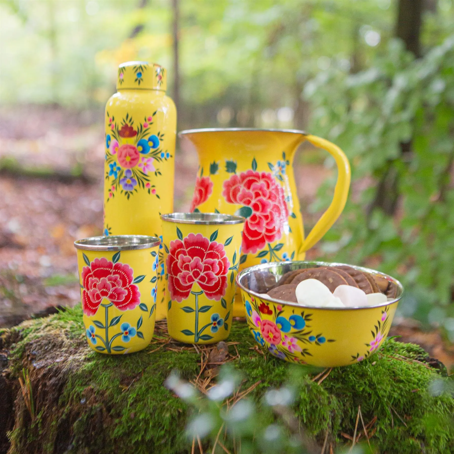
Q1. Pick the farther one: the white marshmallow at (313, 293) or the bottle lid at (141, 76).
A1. The bottle lid.

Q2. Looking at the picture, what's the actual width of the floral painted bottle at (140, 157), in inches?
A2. Approximately 2.7 inches.

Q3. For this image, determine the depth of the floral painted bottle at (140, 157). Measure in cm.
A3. Looks like 63.5 centimeters.

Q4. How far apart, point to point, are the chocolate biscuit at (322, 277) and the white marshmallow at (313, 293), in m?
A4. The distance is about 0.042 meters.

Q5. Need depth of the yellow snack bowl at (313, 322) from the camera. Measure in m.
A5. It's roughly 0.509 meters from the lens.

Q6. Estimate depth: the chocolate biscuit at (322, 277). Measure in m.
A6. 0.563 meters, roughly.

